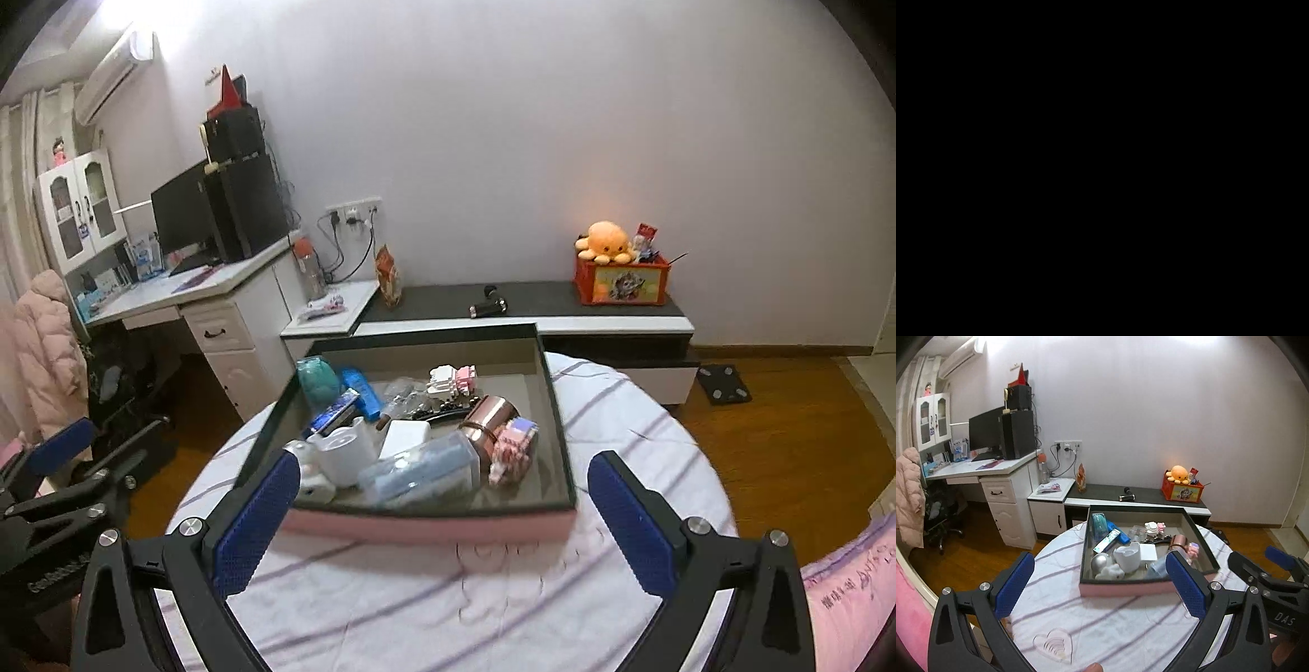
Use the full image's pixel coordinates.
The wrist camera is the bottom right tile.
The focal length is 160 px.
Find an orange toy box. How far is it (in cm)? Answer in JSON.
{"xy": [1182, 489], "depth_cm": 114.0}
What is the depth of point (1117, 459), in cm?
129.8
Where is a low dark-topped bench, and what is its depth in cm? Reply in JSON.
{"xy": [1138, 493], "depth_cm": 127.9}
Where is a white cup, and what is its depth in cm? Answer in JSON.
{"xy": [1128, 556], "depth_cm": 28.9}
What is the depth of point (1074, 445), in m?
1.267
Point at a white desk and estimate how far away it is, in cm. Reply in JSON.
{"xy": [964, 469], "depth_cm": 97.3}
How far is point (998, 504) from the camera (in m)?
1.001
